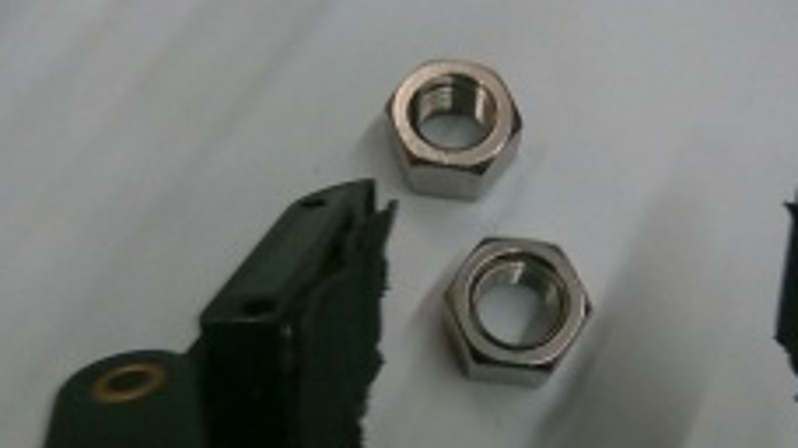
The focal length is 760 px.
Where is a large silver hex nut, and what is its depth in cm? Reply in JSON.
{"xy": [505, 355], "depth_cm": 11.5}
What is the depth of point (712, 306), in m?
0.133
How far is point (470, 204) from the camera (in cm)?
13.5
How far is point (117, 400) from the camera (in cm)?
6.3
